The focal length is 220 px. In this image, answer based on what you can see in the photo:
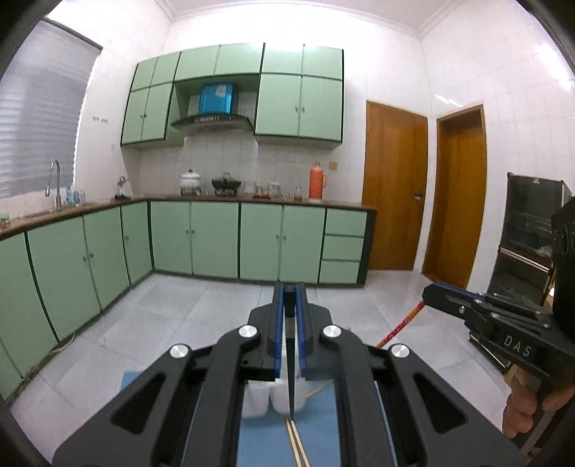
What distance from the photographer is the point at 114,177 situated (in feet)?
5.64

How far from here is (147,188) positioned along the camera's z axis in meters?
2.24

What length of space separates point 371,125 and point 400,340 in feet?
7.11

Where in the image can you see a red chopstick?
(399,327)

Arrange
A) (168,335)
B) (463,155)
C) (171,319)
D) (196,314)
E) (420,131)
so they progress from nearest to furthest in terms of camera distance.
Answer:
(168,335)
(171,319)
(196,314)
(463,155)
(420,131)

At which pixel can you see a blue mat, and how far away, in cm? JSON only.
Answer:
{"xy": [319, 423], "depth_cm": 30.2}

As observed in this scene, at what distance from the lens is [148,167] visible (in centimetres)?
218.9

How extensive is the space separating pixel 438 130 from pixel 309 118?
169.3 centimetres

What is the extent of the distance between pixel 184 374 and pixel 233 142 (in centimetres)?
243.2

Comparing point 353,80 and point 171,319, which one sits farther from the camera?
point 353,80

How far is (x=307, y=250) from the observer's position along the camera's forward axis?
1.90 metres

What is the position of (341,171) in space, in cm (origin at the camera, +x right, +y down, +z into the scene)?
(56.7, -68.9, 228.0)

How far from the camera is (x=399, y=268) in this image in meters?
2.57

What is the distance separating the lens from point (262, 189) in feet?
6.49

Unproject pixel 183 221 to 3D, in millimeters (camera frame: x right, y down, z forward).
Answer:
(-941, -124, 1827)

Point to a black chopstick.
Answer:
[290,380]

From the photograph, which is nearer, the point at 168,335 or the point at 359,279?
the point at 168,335

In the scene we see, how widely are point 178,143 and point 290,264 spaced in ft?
5.79

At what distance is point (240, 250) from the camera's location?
6.208 feet

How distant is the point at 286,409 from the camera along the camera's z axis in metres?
0.32
